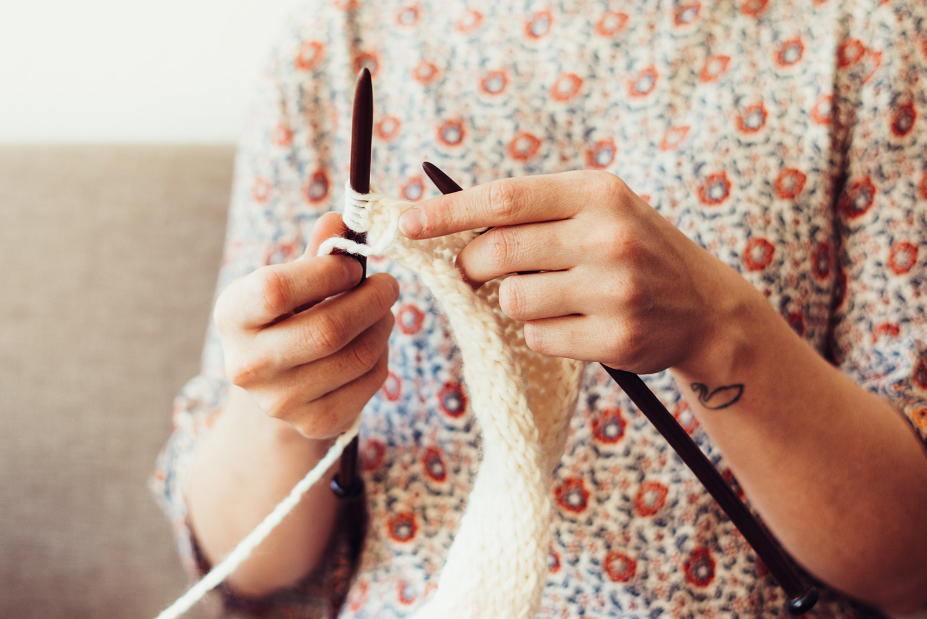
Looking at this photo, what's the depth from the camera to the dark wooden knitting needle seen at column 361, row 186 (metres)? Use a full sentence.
From the viewpoint of this photo, the dark wooden knitting needle seen at column 361, row 186 is 0.401 metres away.
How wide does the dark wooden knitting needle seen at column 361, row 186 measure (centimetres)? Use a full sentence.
The width of the dark wooden knitting needle seen at column 361, row 186 is 1.0 centimetres.
